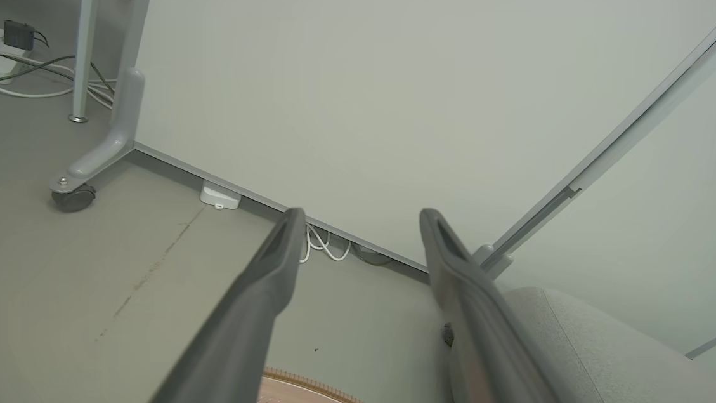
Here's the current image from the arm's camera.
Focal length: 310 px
Q1. Which is more close to camera, pixel (148, 174) or pixel (80, 328)?
A1. Pixel (80, 328).

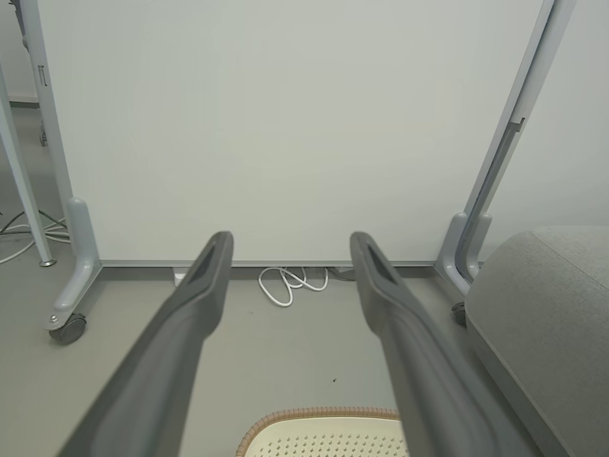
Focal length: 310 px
Q2. Which is more close to camera, pixel (444, 219) or pixel (307, 86)?
A2. Pixel (307, 86).

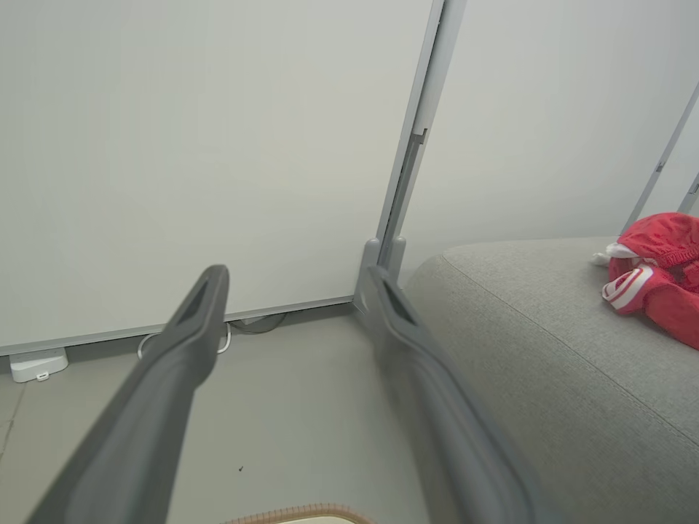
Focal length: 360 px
Q3. Which is more close to camera, pixel (84, 251) or pixel (670, 104)?
A3. Pixel (84, 251).

